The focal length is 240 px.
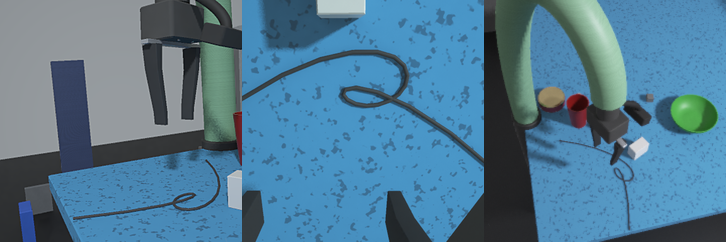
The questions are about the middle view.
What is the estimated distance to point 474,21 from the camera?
0.653 ft

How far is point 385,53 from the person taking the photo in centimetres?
19.8

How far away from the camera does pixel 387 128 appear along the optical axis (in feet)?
0.737

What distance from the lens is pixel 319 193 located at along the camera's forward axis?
242 millimetres

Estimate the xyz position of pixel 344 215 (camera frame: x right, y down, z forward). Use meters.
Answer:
(-0.020, 0.099, 0.254)

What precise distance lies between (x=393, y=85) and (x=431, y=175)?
0.102m

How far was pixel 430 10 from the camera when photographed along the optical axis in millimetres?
193

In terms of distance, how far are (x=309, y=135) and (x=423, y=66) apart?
117 mm

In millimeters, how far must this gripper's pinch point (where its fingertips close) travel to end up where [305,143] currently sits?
110

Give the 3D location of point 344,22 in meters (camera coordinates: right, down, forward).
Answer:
(-0.015, -0.077, 0.190)

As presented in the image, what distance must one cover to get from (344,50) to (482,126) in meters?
0.146

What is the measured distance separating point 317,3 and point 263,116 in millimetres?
111

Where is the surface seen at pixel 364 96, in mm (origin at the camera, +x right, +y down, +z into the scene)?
(1, -22, 212)

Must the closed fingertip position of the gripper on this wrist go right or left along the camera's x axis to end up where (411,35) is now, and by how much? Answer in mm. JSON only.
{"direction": "right", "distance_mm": 58}

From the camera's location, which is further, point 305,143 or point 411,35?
point 305,143

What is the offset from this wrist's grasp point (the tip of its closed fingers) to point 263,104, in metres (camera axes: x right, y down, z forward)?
(-0.067, -0.058, 0.086)

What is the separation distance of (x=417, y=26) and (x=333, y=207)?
0.616 ft

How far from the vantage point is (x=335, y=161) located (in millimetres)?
231

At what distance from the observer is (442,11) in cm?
19.4

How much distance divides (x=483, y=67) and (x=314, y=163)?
0.174 meters

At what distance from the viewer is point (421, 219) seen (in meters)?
0.265

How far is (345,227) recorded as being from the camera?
260 mm
